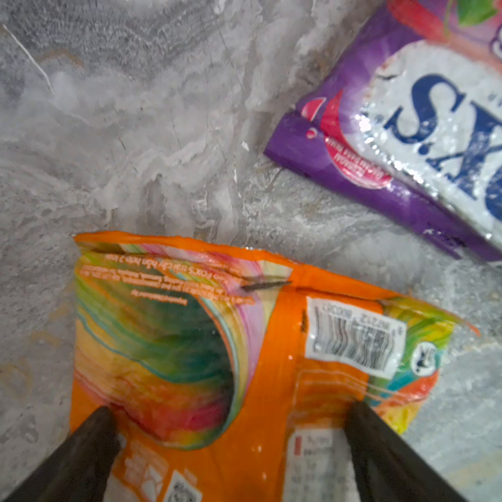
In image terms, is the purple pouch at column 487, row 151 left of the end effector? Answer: No
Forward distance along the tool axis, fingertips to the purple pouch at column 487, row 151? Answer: 0.03 meters
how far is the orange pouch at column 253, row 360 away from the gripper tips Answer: 0.03 meters
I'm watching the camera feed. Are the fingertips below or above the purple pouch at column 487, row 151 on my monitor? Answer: Below
